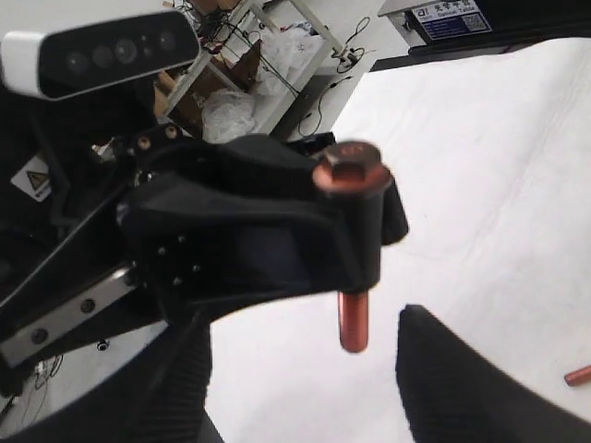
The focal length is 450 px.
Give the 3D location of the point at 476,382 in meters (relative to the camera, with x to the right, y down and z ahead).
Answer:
(0.031, 0.031, 0.080)

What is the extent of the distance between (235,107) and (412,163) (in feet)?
7.589

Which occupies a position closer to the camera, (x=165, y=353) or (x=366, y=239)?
(x=165, y=353)

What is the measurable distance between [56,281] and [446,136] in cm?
52.3

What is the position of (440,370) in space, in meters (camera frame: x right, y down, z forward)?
(0.026, 0.031, 0.084)

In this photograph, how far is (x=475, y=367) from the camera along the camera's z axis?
3.29 inches

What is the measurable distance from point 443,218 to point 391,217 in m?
0.397

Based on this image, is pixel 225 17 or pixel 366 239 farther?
pixel 225 17

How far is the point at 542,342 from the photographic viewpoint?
0.364 meters

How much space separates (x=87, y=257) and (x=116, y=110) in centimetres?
5.4

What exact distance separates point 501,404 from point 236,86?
3199mm

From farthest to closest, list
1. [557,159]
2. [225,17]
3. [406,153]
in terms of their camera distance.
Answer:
[225,17], [406,153], [557,159]

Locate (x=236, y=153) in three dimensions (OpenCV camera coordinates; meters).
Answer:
(-0.019, -0.015, 0.140)

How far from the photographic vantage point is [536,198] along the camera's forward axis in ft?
1.453

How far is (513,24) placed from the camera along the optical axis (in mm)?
655

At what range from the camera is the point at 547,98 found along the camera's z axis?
50.3cm

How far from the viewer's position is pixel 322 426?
0.465 metres

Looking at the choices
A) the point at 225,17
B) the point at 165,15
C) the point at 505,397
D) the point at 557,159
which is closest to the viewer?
the point at 505,397

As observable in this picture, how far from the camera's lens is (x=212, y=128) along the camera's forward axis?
277.4 centimetres

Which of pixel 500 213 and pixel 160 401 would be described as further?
pixel 500 213

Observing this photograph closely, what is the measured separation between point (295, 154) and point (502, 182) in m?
0.402

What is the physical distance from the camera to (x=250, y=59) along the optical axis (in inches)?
119.21

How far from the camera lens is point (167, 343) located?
94mm
